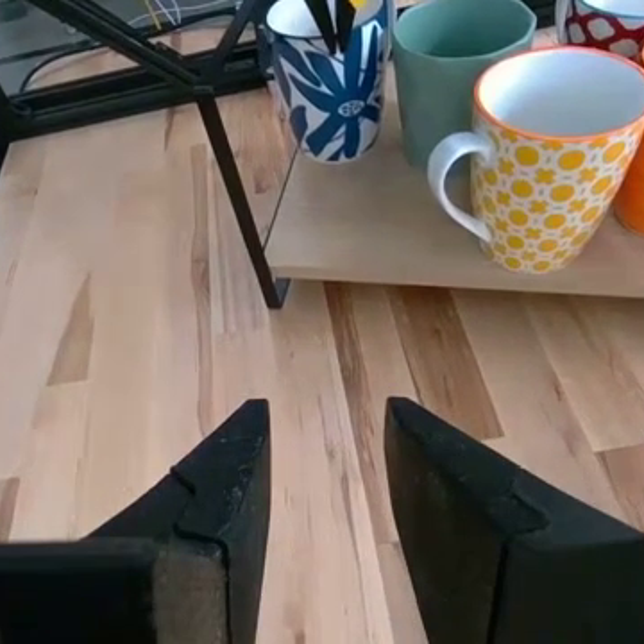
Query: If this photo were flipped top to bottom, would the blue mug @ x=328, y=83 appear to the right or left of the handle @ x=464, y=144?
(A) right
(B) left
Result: (B) left
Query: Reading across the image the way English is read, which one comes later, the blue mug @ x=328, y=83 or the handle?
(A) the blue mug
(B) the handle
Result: (B) the handle
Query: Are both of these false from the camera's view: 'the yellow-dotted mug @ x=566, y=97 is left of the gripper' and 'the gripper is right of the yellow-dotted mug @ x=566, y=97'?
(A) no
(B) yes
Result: (B) yes
